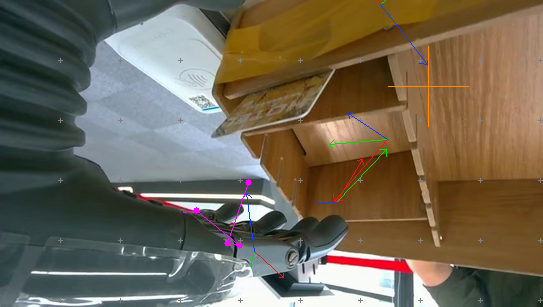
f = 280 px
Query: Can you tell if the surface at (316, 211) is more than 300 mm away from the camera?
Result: no
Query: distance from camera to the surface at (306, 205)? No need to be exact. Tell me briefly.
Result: 192 mm, roughly.
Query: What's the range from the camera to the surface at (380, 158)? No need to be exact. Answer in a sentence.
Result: The surface at (380, 158) sits about 173 mm away.
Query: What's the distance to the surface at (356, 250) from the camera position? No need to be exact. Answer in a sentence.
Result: It's roughly 180 mm from the lens.
